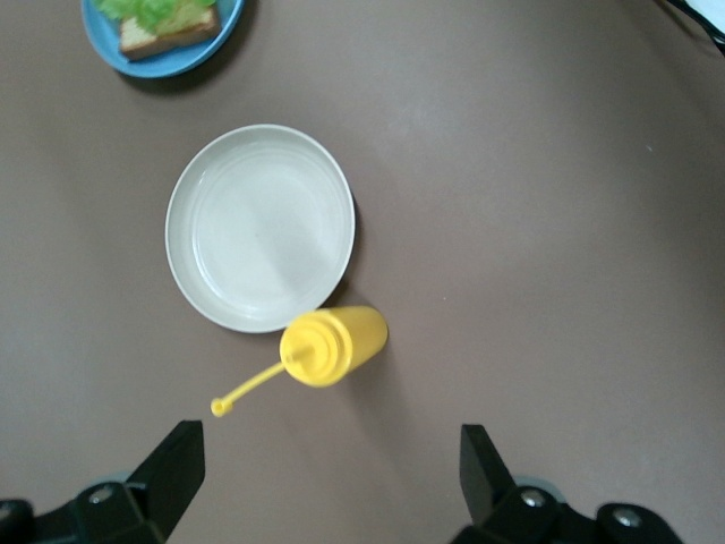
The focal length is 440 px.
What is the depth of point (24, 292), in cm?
51.6
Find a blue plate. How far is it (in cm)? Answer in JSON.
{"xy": [215, 43], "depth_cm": 44.3}
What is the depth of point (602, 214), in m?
0.38
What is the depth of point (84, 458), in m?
0.49
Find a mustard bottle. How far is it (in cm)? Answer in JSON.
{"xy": [335, 343], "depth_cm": 27.8}
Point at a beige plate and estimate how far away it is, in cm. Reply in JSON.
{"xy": [261, 227], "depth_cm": 44.2}
